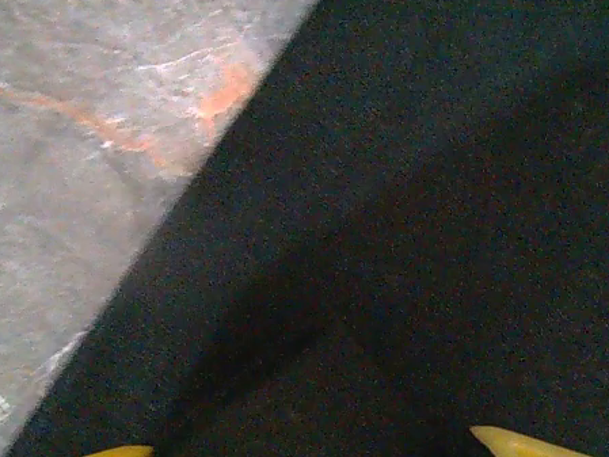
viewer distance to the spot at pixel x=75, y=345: 9 cm
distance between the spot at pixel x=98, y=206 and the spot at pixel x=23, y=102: 2 cm
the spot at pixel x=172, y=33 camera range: 9 cm
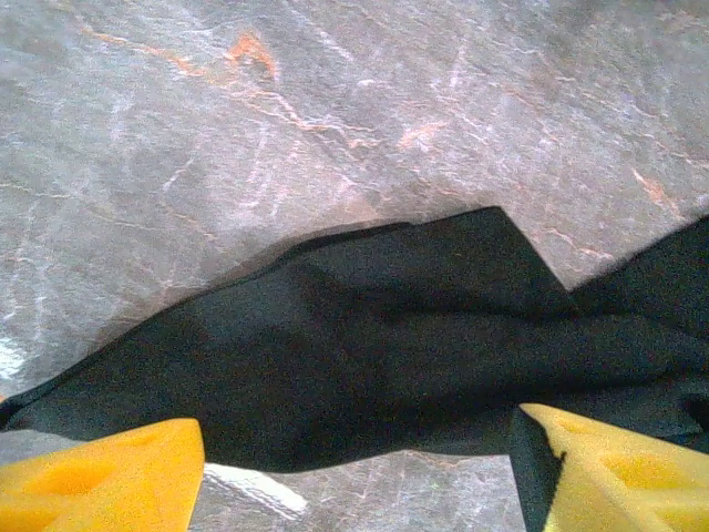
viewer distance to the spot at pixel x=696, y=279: 28 cm
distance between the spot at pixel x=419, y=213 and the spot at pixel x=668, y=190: 18 cm
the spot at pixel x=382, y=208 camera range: 19 cm
